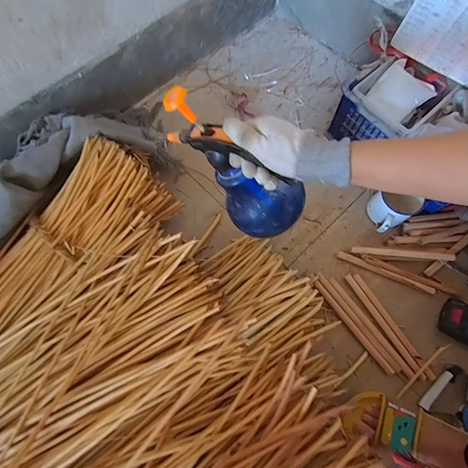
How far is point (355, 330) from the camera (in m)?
0.64
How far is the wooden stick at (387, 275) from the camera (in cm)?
68.3
